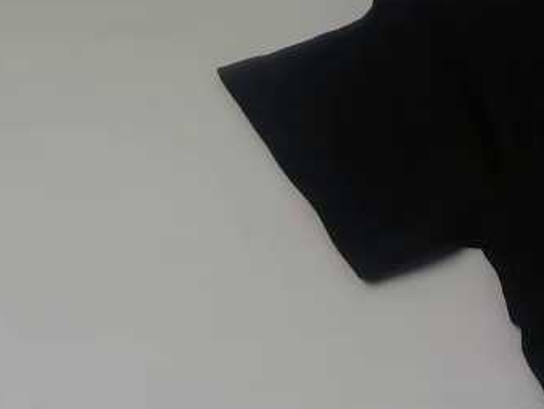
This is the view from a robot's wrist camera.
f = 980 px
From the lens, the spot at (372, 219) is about 48.4 cm away.
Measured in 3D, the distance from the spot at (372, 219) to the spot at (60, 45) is 22.6 cm.
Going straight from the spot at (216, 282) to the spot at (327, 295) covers 5.2 cm.
